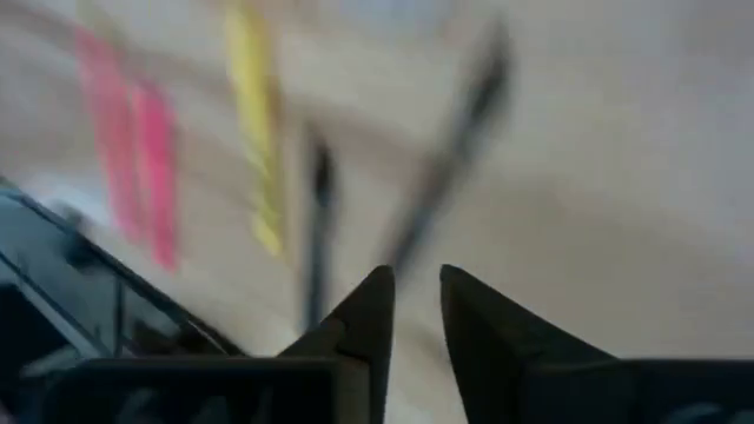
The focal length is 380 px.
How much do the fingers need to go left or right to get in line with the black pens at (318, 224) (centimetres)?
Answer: 4.5 cm to the left.
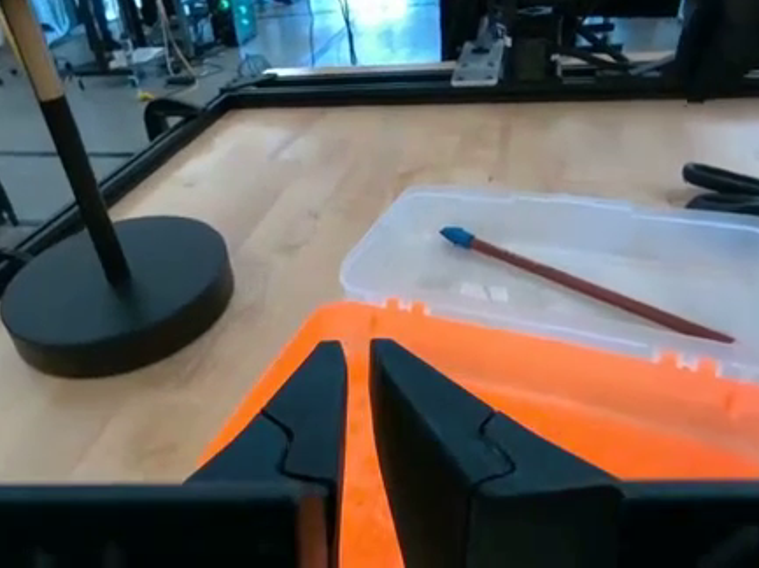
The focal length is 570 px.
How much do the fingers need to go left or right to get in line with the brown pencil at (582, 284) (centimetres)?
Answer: 15.8 cm to the right.
